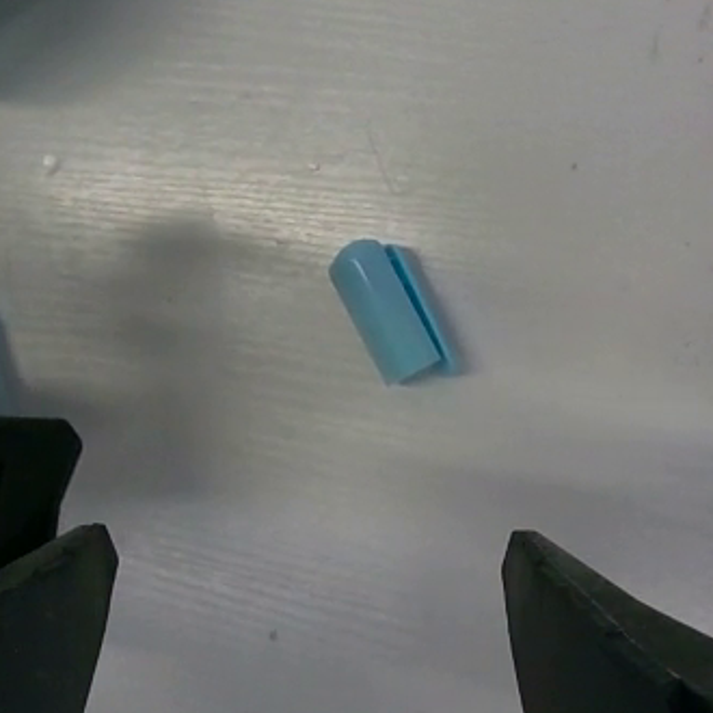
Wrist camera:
- Compute the depth of the blue cap at 377,275 in camera coordinates. Answer in a sentence.
- Along the camera's viewing axis, the blue cap at 377,275 is 9 inches out.
- The blue cap at 377,275: how wide? Answer in a sentence.
- A gripper closing on the blue cap at 377,275 needs an opening of about 1 inch.
